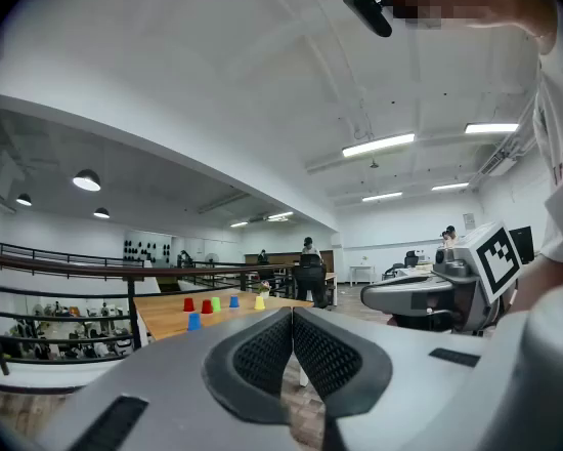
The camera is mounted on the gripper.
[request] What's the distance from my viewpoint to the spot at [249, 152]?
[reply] Seen from the camera, the spot at [249, 152] lies at a depth of 2327 mm.
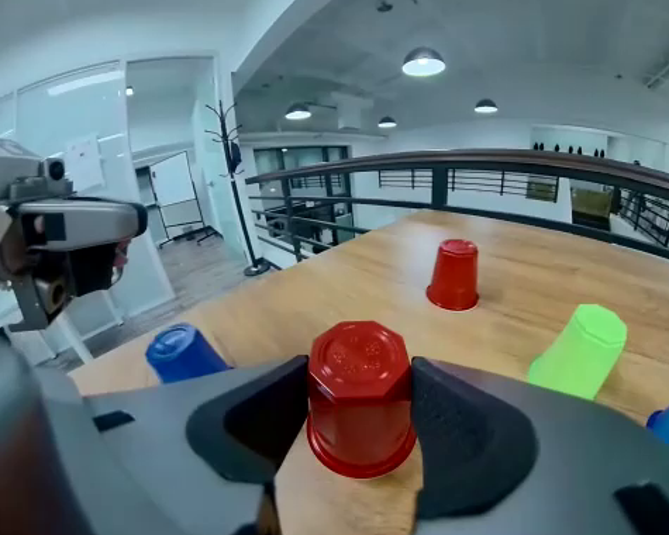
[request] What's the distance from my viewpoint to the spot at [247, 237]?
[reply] Seen from the camera, the spot at [247, 237] lies at a depth of 2180 mm.
